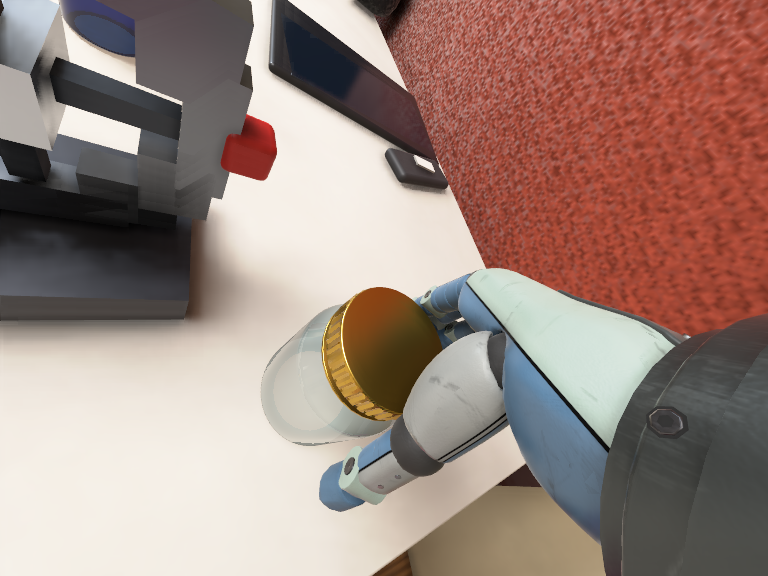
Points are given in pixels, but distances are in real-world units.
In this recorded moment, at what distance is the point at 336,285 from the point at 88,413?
0.560 feet

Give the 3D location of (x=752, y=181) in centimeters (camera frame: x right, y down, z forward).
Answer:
(39.3, -11.3, 29.6)

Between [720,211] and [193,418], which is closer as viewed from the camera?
[193,418]

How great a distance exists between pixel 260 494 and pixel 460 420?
5.85 inches

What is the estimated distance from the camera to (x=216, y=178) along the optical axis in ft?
0.453

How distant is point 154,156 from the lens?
0.122 m

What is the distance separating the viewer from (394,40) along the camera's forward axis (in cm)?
80.6

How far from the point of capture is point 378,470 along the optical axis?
88mm

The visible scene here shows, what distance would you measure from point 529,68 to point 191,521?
0.709 metres

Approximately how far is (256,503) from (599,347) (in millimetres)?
186

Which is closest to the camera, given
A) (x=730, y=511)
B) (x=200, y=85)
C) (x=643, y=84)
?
(x=730, y=511)

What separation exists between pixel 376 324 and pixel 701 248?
0.421 meters

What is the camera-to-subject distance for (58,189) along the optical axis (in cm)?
12.4

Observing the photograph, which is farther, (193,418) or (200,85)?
(193,418)

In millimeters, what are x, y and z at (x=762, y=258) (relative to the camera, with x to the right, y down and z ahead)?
(392, -31, 288)

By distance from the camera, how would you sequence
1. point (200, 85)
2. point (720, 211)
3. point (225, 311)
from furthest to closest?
1. point (720, 211)
2. point (225, 311)
3. point (200, 85)

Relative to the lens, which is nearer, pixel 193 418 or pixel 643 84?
pixel 193 418

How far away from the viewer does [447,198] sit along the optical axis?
50.3cm

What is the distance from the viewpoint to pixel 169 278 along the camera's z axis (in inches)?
6.08

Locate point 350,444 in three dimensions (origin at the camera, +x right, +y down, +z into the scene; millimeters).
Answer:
(-24, 112, 200)

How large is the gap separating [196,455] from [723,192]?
0.544 meters

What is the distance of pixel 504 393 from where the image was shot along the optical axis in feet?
0.217

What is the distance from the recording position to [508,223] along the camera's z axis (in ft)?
1.652
